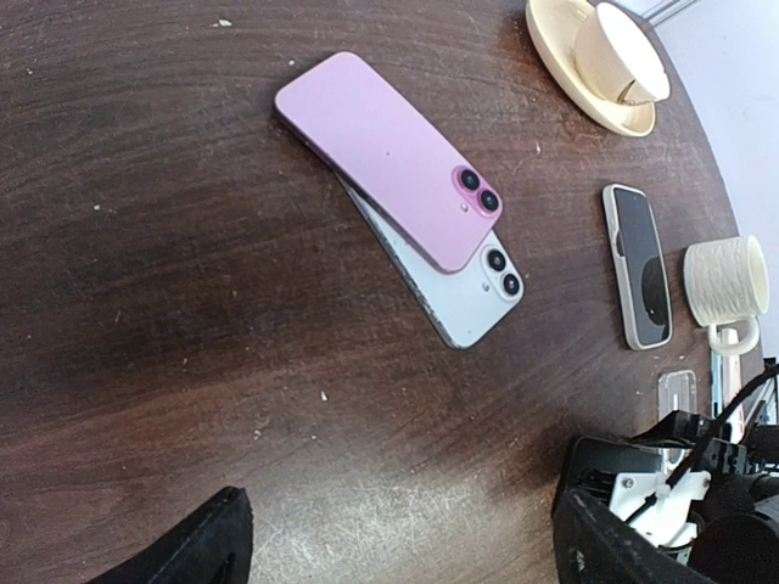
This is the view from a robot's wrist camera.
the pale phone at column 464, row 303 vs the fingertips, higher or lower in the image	higher
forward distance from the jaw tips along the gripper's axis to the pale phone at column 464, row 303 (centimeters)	15.5
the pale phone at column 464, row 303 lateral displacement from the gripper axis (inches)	right by 1.4
